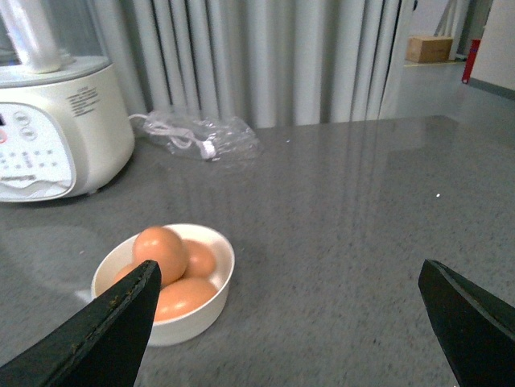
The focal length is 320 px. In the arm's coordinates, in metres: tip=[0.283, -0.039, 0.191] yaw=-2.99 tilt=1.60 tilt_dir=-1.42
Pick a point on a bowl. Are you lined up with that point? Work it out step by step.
Bowl: pixel (174, 330)
Where the gripper would land, going straight down: below the picture
Gap right in the picture ≈ -0.080 m
Gap up in the picture ≈ 0.086 m
Picture right, in the arm's axes = (cos(yaw), sin(yaw)) = (cos(-2.99), sin(-2.99)) = (-0.989, -0.151)
Picture up, in the arm's axes = (-sin(yaw), cos(yaw)) = (0.151, -0.989)
Move = gap right · picture right + gap up · picture up = -0.080 · (-0.989, -0.151) + 0.086 · (0.151, -0.989) = (0.092, -0.073) m
Target = tip + move = (0.283, -0.039) + (0.092, -0.073) = (0.375, -0.112) m
Distance to move = √(0.092² + (-0.073)²) = 0.117 m
Lined up (within 0.02 m)? 0.117 ≥ 0.02, so no
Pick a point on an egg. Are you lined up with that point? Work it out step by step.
Egg: pixel (181, 297)
Where the gripper would land, going straight down: below the picture
Gap right in the picture ≈ -0.075 m
Gap up in the picture ≈ 0.104 m
Picture right, in the arm's axes = (cos(yaw), sin(yaw)) = (cos(-2.99), sin(-2.99)) = (-0.989, -0.151)
Picture up, in the arm's axes = (-sin(yaw), cos(yaw)) = (0.151, -0.989)
Move = gap right · picture right + gap up · picture up = -0.075 · (-0.989, -0.151) + 0.104 · (0.151, -0.989) = (0.090, -0.092) m
Target = tip + move = (0.283, -0.039) + (0.090, -0.092) = (0.373, -0.131) m
Distance to move = √(0.090² + (-0.092)²) = 0.129 m
Lined up (within 0.02 m)? 0.129 ≥ 0.02, so no
